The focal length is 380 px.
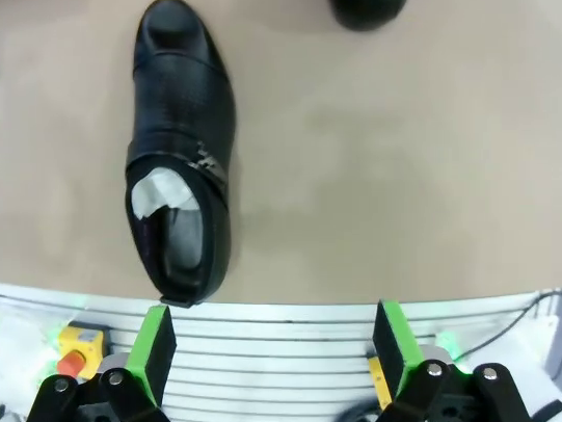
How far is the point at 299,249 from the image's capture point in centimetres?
36.8

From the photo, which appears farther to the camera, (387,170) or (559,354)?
(559,354)

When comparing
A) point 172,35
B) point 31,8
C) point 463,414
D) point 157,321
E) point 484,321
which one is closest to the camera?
point 463,414

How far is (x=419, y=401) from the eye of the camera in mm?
80

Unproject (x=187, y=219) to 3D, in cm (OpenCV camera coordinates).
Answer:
(-7.4, 0.7, 29.3)

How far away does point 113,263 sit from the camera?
0.38 metres

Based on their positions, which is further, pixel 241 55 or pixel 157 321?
pixel 241 55

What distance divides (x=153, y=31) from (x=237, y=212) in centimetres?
18.8

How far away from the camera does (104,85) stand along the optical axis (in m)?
0.34

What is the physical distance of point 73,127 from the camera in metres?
0.35

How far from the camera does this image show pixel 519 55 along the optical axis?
0.32 meters

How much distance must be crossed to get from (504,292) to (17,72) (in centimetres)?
61.5

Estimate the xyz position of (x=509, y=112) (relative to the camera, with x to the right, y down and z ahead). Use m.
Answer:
(0.237, -0.100, 0.331)

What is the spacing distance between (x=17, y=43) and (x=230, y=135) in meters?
0.29

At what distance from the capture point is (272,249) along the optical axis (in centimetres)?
36.9

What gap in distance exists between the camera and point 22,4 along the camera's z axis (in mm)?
321

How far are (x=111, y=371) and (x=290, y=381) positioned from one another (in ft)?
1.71

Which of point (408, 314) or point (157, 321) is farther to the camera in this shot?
point (408, 314)

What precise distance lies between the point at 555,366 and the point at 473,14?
2.037 ft

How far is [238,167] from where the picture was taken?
0.35 meters

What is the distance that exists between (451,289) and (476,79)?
0.721ft

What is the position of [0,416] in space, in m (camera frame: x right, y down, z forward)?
(-0.429, 0.322, 0.402)

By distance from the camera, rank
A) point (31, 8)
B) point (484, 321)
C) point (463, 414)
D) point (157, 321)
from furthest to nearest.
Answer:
point (484, 321) → point (31, 8) → point (157, 321) → point (463, 414)
